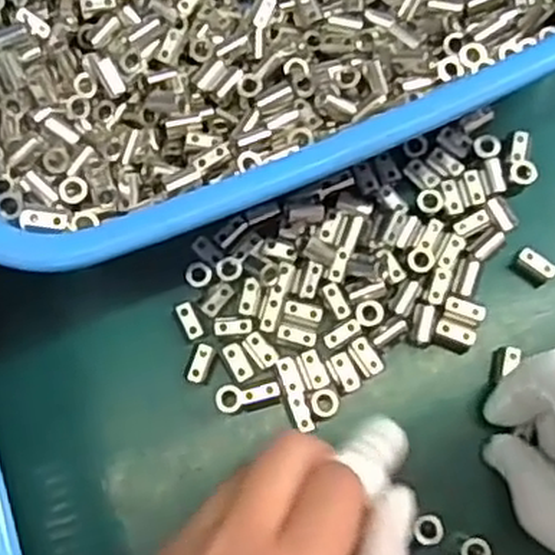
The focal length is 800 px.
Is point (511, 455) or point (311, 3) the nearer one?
point (511, 455)

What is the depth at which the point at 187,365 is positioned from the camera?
31.2 cm

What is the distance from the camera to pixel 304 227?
12.62 inches

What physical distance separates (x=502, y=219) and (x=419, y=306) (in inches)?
1.95

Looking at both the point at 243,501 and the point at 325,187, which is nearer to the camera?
the point at 243,501

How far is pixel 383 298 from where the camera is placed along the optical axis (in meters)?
0.317

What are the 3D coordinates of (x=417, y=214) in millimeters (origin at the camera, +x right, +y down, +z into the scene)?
(55, -25, 321)

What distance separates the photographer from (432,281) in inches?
12.45

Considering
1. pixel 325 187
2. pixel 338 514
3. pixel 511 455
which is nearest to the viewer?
pixel 338 514

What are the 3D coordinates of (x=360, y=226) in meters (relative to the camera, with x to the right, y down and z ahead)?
(0.033, -0.021, 0.321)

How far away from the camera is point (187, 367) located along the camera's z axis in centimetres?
31.2

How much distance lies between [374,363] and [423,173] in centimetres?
8.0

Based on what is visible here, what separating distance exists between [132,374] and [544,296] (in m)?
0.165

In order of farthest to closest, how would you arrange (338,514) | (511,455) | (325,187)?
(325,187), (511,455), (338,514)

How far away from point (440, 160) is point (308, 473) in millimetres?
141

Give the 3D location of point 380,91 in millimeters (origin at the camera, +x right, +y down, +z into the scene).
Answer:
(40, -73, 311)

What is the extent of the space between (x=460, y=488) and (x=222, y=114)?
0.169 metres

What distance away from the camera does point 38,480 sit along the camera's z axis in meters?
0.332

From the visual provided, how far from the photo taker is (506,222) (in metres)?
0.322

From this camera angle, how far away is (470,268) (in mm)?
317

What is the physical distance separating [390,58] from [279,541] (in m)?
0.186

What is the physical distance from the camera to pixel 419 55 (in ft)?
1.015

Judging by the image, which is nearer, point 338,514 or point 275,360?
point 338,514
